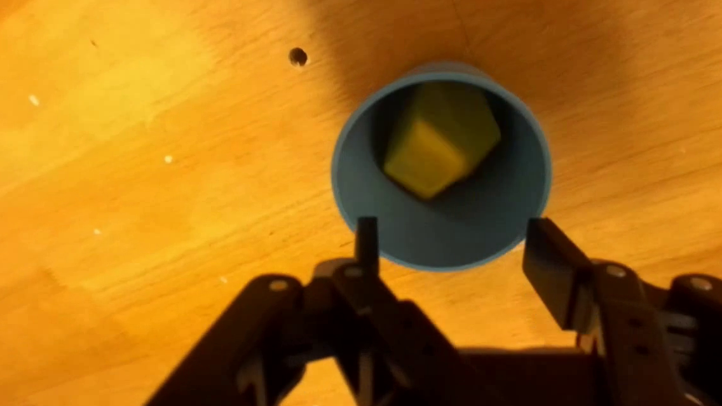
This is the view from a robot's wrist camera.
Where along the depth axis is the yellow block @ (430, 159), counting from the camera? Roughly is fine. 22 centimetres.
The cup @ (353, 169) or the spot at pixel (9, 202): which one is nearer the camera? The cup @ (353, 169).
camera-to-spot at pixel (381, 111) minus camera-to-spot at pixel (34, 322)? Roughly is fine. -14 centimetres.
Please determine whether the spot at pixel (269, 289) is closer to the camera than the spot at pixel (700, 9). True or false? True.
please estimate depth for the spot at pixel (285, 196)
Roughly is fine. 28 centimetres.
